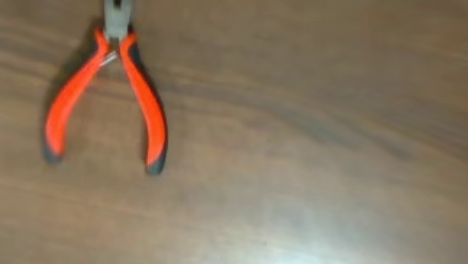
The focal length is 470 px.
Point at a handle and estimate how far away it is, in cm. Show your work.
Position in the image: (147, 95)
Edge pixels: (131, 33), (161, 169)
Size in pixels = sqrt((161 - 131)^2 + (169 - 33)^2) = 139 px
Physical size ≈ 7.9 cm
Distance = focal length * physical size / size in pixels = 470 * 7.9 / 139 = 26.7 cm
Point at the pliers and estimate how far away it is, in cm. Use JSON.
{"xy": [118, 31], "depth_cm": 25.9}
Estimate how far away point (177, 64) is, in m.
0.272
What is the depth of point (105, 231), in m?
0.298
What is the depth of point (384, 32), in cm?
26.7
